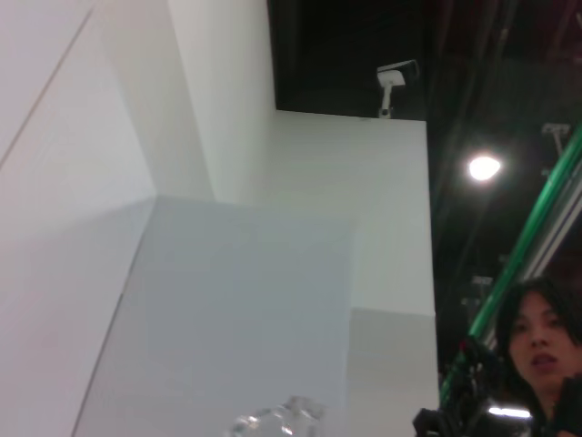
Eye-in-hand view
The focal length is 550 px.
Please identify which of the spot at [416, 132] and the spot at [137, 45] is nearest the camera.
Answer:
The spot at [137, 45].
What is the distance between the camera and the spot at [389, 63] (meters)?
Answer:
2.99 m.
Do you think the spot at [452, 123] or the spot at [191, 201] is closer to the camera?
Answer:
The spot at [191, 201].
quick check: the spot at [486, 286] or the spot at [399, 309] closer to cam?
Answer:
The spot at [399, 309].
How far is the spot at [137, 45] from the spot at [416, 132] (meters)?
Answer:
2.09 m.
Straight-line distance, the spot at [452, 123] to the spot at [486, 286] (meters)?
Answer:
2.39 m.
